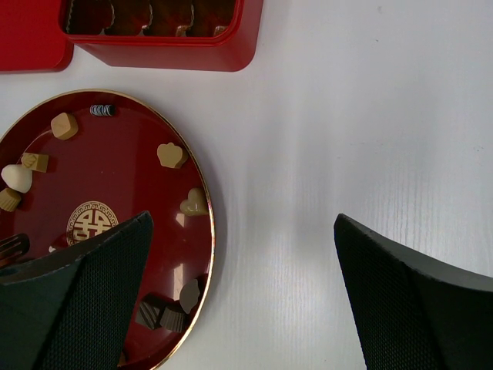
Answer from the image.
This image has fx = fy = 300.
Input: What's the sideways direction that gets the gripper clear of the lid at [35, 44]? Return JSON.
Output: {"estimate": "right"}
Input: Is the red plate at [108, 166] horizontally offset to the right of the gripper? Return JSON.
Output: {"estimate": false}
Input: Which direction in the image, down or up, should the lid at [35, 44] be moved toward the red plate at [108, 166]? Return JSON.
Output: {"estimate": "down"}
